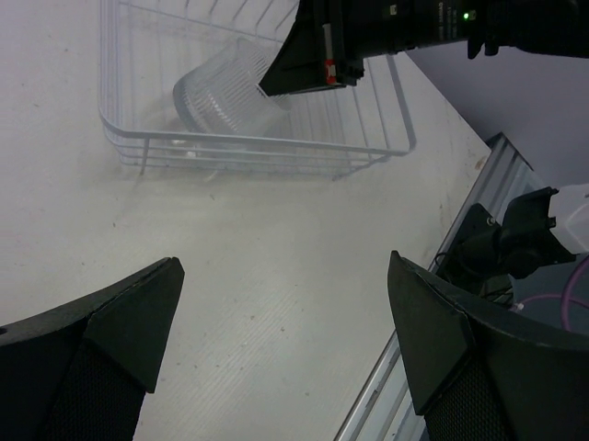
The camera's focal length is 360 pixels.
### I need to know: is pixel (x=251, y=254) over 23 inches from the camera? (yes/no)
no

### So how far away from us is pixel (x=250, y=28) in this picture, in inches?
approximately 19.1 inches

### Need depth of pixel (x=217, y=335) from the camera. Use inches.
approximately 13.9 inches

